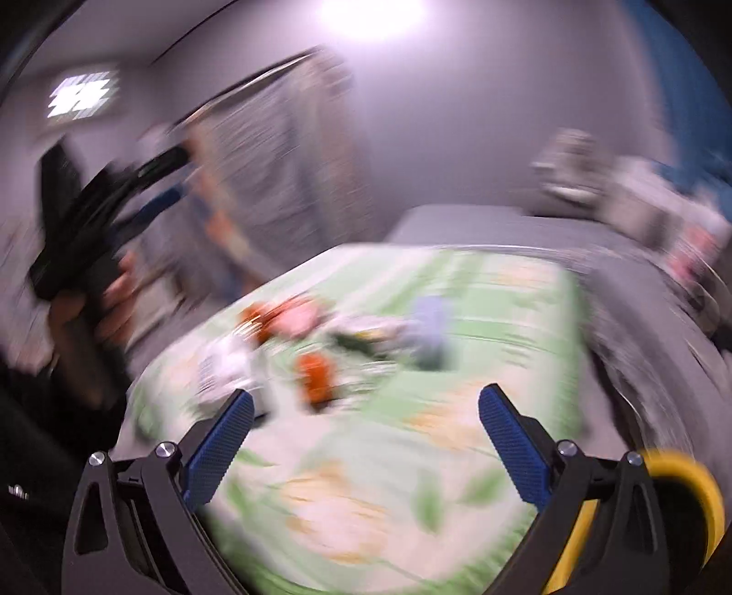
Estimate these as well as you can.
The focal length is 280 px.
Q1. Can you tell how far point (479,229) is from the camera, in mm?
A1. I'd estimate 1272 millimeters.

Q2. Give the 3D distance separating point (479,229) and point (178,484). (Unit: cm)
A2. Approximately 143.6 centimeters.

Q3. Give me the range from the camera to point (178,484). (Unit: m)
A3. I'd estimate 0.055 meters.

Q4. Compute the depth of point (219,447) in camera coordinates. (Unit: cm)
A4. That's 7.9 centimeters.

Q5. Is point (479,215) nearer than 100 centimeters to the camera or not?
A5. No.

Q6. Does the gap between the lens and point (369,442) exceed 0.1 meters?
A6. Yes.

